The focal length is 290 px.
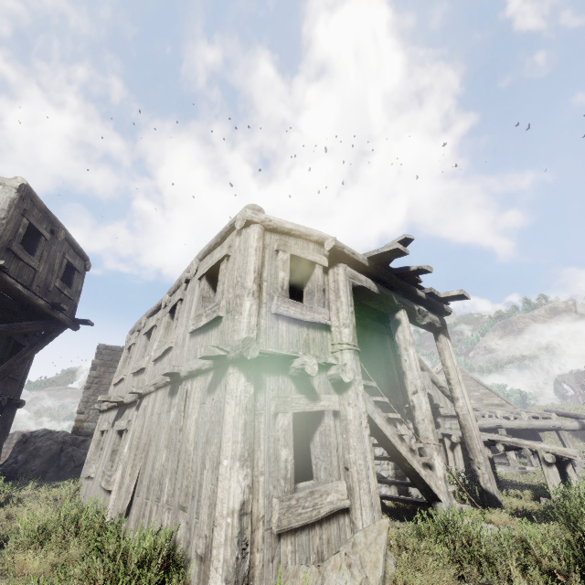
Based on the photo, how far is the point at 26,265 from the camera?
9266 millimetres

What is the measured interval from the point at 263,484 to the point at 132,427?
186 inches

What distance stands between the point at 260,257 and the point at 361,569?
4.25 metres

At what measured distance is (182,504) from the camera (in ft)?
12.7

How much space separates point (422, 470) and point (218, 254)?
5638 mm

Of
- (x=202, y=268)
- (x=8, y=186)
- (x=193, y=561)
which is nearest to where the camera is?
(x=193, y=561)

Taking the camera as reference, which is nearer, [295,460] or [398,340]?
[295,460]

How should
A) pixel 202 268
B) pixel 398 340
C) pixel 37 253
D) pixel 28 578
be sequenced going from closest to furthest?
1. pixel 28 578
2. pixel 202 268
3. pixel 398 340
4. pixel 37 253

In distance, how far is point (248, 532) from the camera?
321 centimetres

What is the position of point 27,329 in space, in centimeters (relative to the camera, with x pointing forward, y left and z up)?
(1018, 921, -129)

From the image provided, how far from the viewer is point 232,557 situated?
3.02 m

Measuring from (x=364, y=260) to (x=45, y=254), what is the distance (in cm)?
1075

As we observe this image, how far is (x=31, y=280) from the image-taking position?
9508 millimetres

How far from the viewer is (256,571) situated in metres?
3.16

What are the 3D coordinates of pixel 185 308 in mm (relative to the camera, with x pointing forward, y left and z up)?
(6730, 2471, -368)

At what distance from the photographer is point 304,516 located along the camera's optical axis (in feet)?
12.2

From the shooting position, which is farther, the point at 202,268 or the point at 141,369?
the point at 141,369

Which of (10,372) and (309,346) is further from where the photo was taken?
(10,372)

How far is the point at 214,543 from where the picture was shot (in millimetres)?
3096

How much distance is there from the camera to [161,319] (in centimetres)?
818

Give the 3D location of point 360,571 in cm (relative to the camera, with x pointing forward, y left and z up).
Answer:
(303, -70, -289)

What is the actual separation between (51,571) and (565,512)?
6806 millimetres

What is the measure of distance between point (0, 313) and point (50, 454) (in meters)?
8.26
